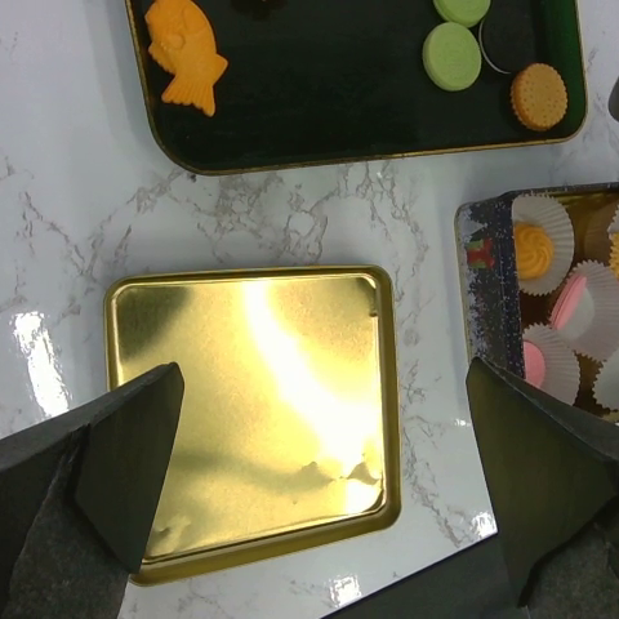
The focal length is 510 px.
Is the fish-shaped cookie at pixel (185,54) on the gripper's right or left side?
From what I can see, left.
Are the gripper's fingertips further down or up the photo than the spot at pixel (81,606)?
In the photo, the gripper's fingertips appear further up.
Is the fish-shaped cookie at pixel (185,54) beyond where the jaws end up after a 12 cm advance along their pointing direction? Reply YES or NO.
YES
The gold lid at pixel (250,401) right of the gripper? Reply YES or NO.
NO
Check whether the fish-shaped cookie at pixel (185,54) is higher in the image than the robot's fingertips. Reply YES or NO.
YES.
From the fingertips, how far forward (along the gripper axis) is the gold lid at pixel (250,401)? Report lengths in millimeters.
Close to 74 mm.
